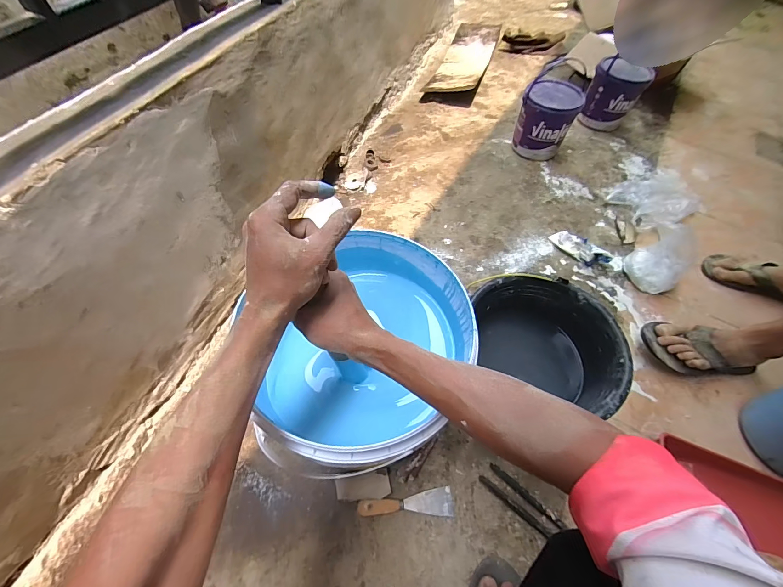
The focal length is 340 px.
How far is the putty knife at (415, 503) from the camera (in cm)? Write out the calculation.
Opposite edges: (358, 503), (454, 503)
Real size across the view ≈ 17.6 cm
Size in pixels = 454 - 358 = 96 px
Distance = focal length * real size / size in pixels = 340 * 17.6 / 96 = 62.3 cm
